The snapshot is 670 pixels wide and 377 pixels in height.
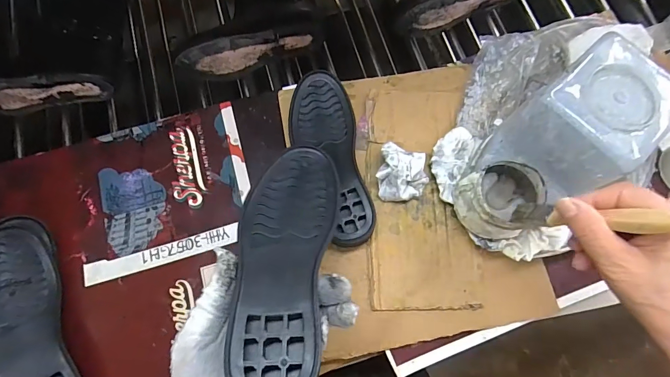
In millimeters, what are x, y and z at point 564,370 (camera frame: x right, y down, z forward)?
(680, 538, 1088)

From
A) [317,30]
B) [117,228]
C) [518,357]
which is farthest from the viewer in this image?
[518,357]

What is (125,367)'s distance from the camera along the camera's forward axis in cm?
40.4

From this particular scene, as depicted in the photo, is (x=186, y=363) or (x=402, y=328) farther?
(x=402, y=328)

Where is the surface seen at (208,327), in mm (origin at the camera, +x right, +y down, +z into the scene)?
(-87, 96, 254)

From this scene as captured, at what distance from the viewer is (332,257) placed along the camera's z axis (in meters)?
0.40

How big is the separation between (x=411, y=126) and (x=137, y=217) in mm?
349

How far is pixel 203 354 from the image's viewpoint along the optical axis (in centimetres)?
24.9

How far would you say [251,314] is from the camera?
0.815ft

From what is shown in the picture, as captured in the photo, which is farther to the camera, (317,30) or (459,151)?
(317,30)

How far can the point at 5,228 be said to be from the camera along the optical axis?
388 mm

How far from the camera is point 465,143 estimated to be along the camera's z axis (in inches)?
16.83

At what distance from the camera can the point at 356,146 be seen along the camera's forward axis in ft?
1.45

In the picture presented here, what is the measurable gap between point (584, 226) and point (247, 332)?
0.24 meters

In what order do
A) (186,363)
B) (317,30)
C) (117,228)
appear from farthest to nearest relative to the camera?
(317,30), (117,228), (186,363)

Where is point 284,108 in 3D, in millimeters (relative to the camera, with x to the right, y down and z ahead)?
(-63, -100, 459)

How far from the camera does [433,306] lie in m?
0.39

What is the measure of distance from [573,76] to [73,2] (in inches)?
26.04

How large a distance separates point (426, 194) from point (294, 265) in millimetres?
208

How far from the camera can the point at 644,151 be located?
311 millimetres

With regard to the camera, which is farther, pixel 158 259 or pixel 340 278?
pixel 158 259

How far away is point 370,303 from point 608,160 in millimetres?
254

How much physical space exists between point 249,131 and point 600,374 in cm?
120.7
